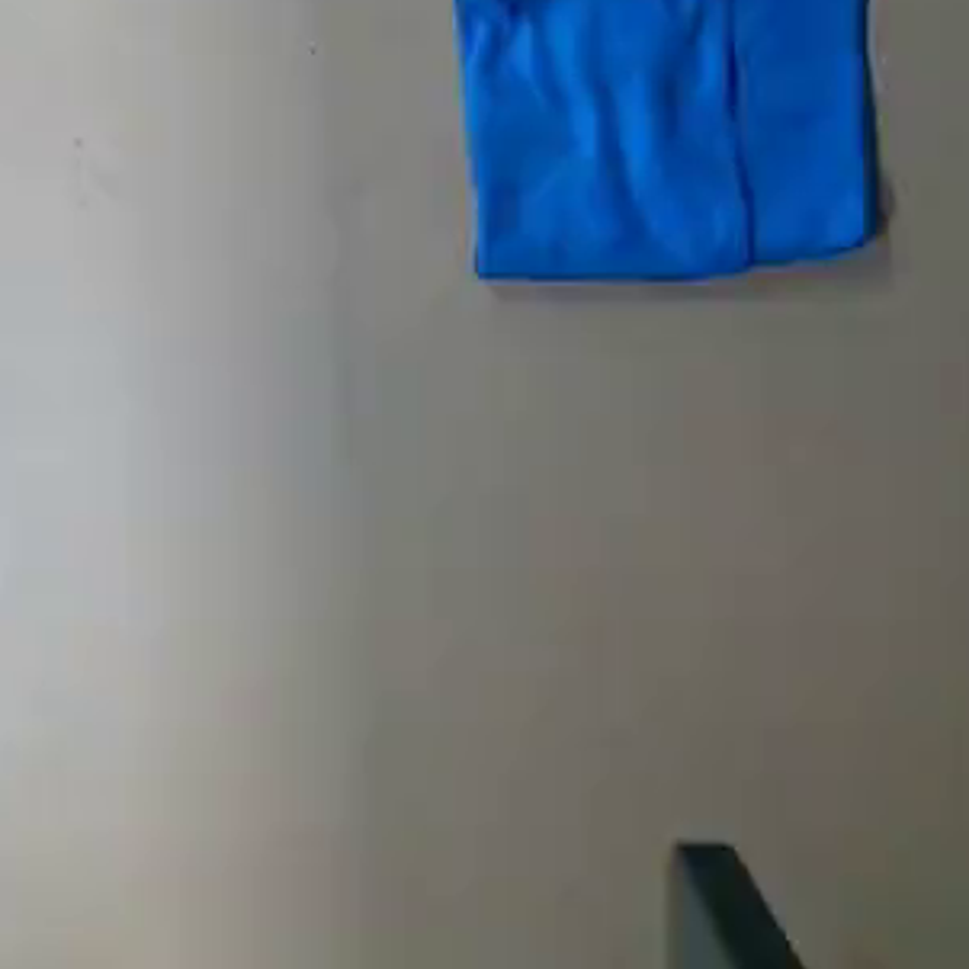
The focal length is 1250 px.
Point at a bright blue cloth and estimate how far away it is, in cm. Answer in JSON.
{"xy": [665, 78], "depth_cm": 53.0}
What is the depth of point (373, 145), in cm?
55.7
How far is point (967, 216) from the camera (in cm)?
53.5
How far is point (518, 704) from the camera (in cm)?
59.8
